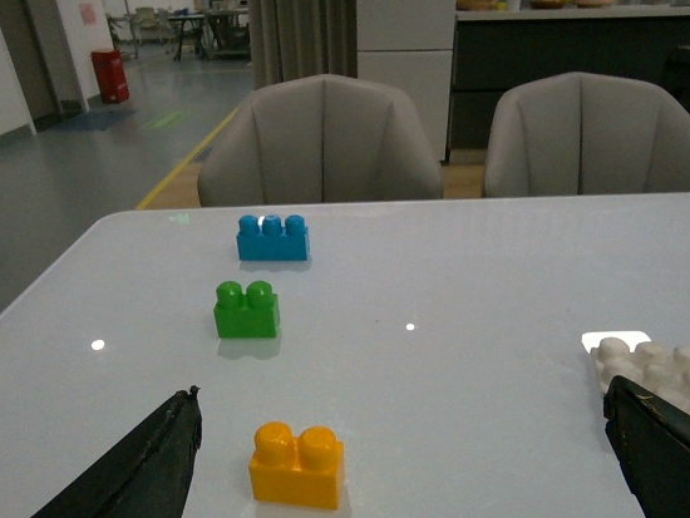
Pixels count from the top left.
Is the surface at x=685, y=123 more distant from the camera than 620mm?
=> yes
What's the depth to the surface at x=106, y=252? A rough figure will do.
=> 751mm
Identify the one closer to the camera: the surface at x=167, y=319 or the surface at x=129, y=233.
=> the surface at x=167, y=319
I'd like the distance from the camera to the surface at x=413, y=143. A rough figure will do.
=> 990mm
If you stretched a string from the surface at x=129, y=233 straight to the surface at x=72, y=376, how long would it be? A rough figure will do.
=> 350mm
what is distance of the surface at x=72, y=376 to the camera
A rough figure will do.
=> 504mm
Determine whether the surface at x=131, y=443 is located at a distance greater than 160mm from the camera.
=> no
